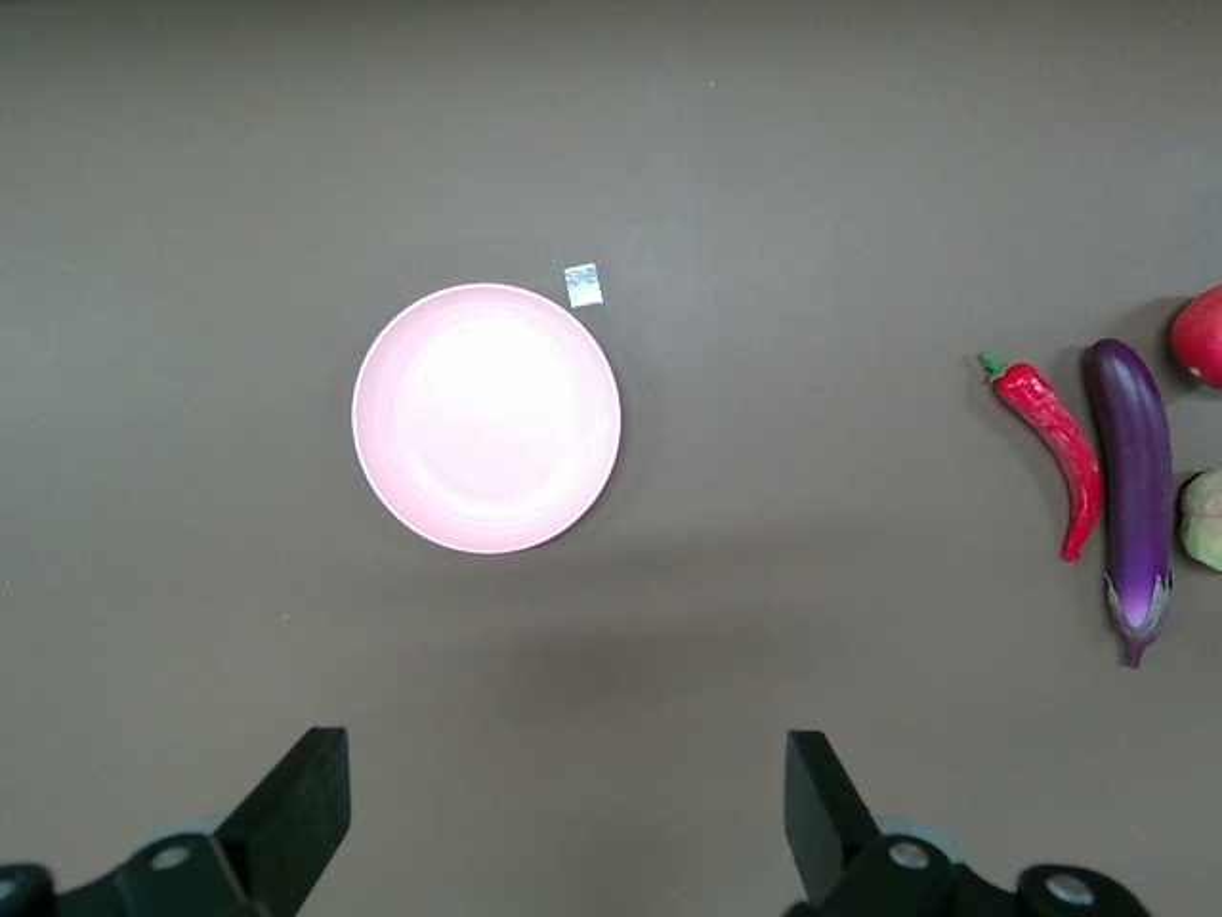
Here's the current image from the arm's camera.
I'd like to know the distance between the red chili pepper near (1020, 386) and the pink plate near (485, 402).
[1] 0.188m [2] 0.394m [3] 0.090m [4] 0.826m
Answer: 2
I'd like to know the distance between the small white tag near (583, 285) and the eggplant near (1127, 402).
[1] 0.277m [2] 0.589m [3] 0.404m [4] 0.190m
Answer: 3
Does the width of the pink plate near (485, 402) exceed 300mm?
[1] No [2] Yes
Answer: 1
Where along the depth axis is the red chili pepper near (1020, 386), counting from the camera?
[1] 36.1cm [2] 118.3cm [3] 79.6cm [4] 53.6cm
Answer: 4
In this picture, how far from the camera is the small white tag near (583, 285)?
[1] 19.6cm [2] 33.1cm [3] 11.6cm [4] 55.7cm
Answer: 4
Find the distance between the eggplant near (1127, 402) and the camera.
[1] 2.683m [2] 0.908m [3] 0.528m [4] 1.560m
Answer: 3
